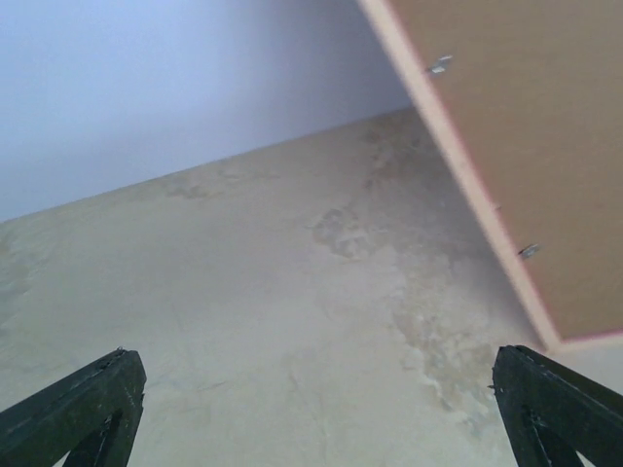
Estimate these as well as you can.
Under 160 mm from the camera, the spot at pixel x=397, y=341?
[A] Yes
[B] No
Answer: [B]
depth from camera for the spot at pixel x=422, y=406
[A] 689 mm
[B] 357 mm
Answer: [B]
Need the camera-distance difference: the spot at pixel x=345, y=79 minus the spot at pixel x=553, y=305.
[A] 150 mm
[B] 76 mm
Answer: [A]
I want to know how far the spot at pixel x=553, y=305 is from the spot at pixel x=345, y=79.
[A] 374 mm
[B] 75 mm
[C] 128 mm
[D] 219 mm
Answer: [A]
